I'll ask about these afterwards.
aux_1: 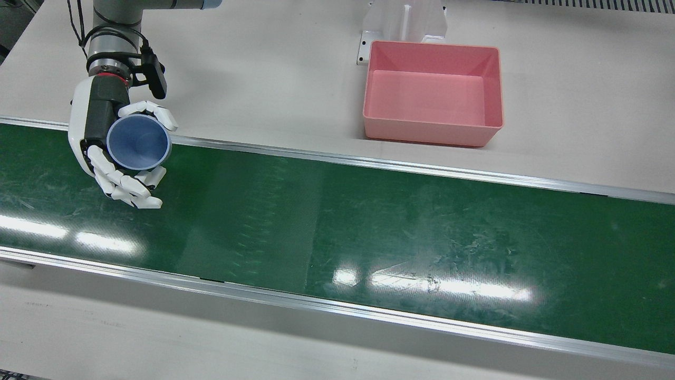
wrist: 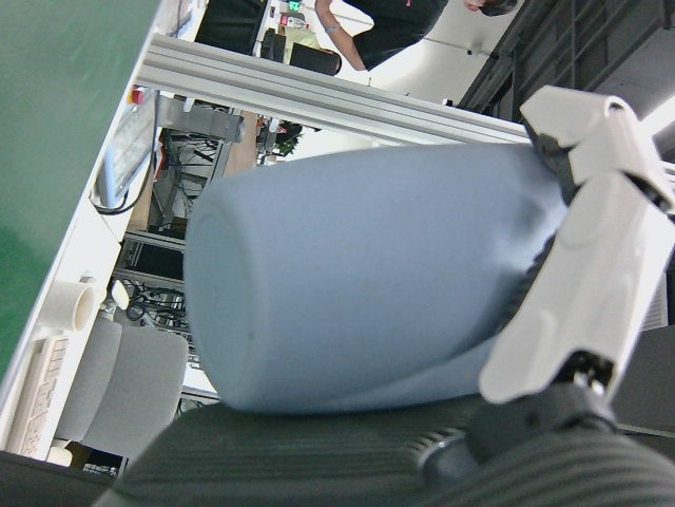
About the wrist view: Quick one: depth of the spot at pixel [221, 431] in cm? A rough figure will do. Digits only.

10

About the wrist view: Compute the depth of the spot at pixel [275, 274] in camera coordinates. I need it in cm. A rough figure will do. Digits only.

13

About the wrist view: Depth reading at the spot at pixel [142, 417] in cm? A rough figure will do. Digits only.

171

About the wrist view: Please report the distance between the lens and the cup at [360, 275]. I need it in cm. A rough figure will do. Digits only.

13

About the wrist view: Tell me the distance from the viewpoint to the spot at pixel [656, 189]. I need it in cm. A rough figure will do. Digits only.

10

